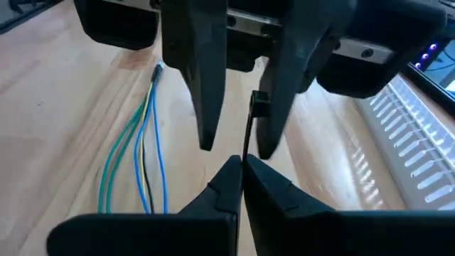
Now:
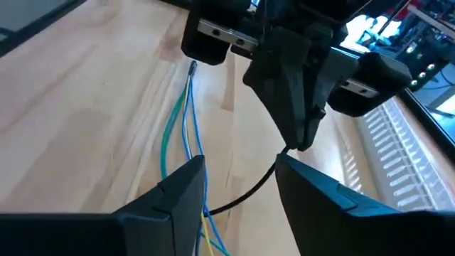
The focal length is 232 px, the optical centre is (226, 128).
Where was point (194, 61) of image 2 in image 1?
[159, 66]
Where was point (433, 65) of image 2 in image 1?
[435, 45]
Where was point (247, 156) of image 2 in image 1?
hidden
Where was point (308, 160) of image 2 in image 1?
[304, 166]
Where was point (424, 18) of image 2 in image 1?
out of view
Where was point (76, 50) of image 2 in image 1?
[12, 69]
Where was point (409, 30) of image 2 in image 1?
hidden
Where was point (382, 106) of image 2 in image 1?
[390, 87]
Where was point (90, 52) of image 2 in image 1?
[31, 69]
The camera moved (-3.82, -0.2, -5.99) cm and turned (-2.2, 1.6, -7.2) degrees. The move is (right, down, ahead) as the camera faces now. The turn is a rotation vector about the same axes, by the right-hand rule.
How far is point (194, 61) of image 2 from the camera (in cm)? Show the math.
In image 1: (159, 66)
Lens distortion: small
Without the rotation = (159, 66) rotated by (2.2, -1.6, 7.2) degrees = (160, 47)
Disparity in x = 160 - 194 = -34 px
Pixels from centre = 160 - 226 = -66 px
Depth = (focal length * move right - pixels from centre * move ahead) / disparity = (232 * (-3.82) - (-66) * (-5.99)) / (-34) = (-886.24 - 395.34) / (-34) = -1281.58 / (-34) = 37.7 cm
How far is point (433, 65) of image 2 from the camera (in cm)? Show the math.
In image 1: (435, 45)
Lens distortion: small
Without the rotation = (435, 45) rotated by (2.2, -1.6, 7.2) degrees = (435, 63)
Disparity in x = 435 - 433 = 2 px, too small to triangulate
Depth by eye ≈ 242.0 cm
